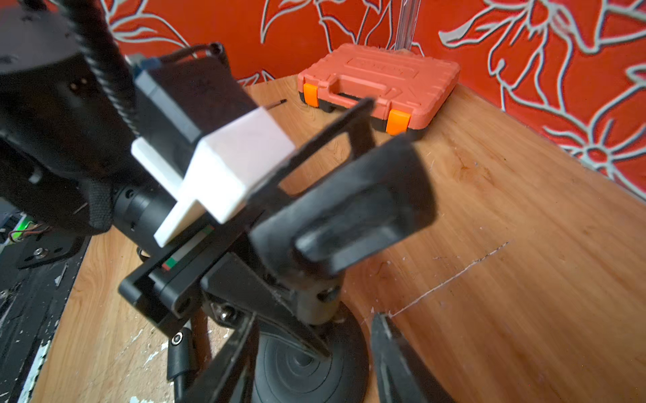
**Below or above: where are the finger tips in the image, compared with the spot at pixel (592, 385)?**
The finger tips appear above the spot at pixel (592, 385) in the image.

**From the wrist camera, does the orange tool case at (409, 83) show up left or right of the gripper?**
Right, that's it.

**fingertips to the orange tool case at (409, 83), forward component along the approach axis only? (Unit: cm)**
Roughly 38.6 centimetres ahead of the tips.

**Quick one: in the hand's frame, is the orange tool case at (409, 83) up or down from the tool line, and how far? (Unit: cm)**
Go 7.7 centimetres up.

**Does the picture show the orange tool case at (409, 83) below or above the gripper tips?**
The orange tool case at (409, 83) appears above the gripper tips in the picture.

